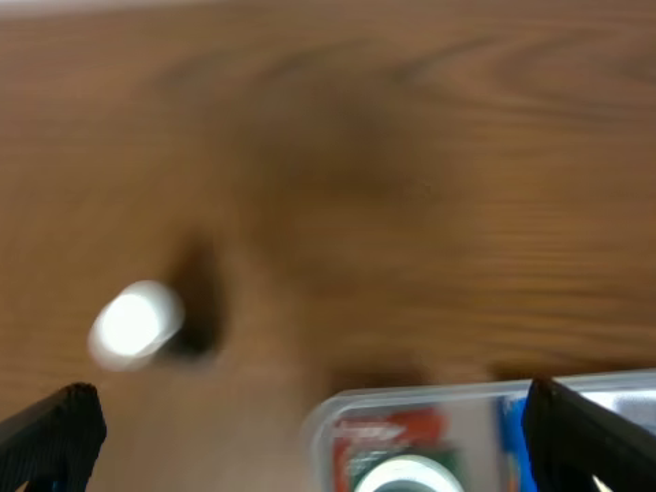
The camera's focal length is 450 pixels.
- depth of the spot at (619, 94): 15.1 inches
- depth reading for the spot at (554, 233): 13.7 inches
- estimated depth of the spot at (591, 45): 15.5 inches
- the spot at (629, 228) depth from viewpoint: 13.8 inches
